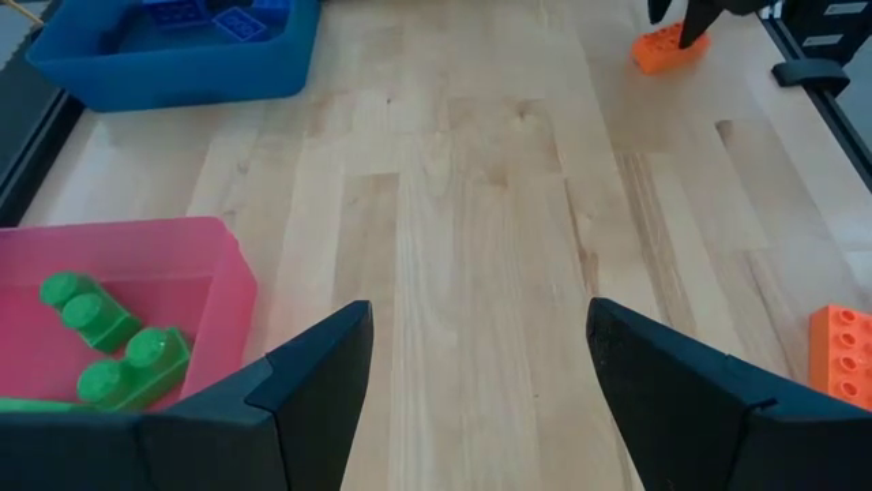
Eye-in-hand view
Which horizontal and vertical shift centers the end effector on the green block located at column 123, row 383? In m, please.
=> Just 0.215 metres to the left and 0.122 metres down.
From fingertips to the small orange studded plastic brick located at column 658, row 55, what's the distance? In m, please.
=> roughly 0.417 metres
What is the forward (approach-axis) distance from the jaw tips to the green block located at column 123, row 383? In m, please.
=> About 0.138 metres, forward only.
